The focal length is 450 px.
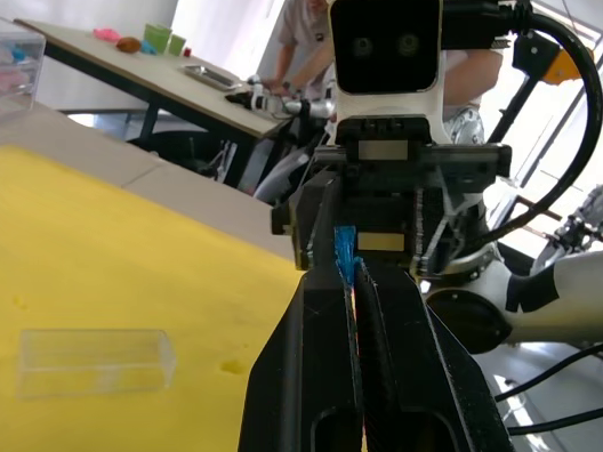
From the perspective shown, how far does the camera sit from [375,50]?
17.5 centimetres

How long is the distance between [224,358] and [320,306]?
30.2cm

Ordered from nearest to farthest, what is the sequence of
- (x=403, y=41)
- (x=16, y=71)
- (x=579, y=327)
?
(x=403, y=41), (x=579, y=327), (x=16, y=71)

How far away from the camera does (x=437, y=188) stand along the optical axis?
0.177 meters

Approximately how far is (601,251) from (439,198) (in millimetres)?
236

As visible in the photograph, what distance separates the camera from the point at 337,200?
178 millimetres

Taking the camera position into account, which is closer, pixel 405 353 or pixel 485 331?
pixel 405 353

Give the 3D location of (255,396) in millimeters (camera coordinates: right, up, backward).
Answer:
(-6, -24, -62)

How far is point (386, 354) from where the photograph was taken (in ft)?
0.210

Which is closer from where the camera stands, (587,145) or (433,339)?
(433,339)

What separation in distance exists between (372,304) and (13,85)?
0.717 m

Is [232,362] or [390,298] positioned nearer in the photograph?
[390,298]

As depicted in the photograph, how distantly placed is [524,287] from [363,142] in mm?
234

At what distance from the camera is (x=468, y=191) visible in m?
0.179

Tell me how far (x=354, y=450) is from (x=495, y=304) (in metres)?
0.323

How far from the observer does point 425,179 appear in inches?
7.13

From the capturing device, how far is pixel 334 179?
0.592 ft

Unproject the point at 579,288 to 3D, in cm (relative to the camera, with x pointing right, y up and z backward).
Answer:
(20.2, -4.5, -32.0)

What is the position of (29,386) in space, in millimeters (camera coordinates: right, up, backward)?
(-159, -94, -257)

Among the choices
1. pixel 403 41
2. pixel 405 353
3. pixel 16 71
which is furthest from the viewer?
pixel 16 71

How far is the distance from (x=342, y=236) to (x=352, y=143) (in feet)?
0.299

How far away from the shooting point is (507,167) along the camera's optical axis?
0.551 feet

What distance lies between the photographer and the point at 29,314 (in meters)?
0.310
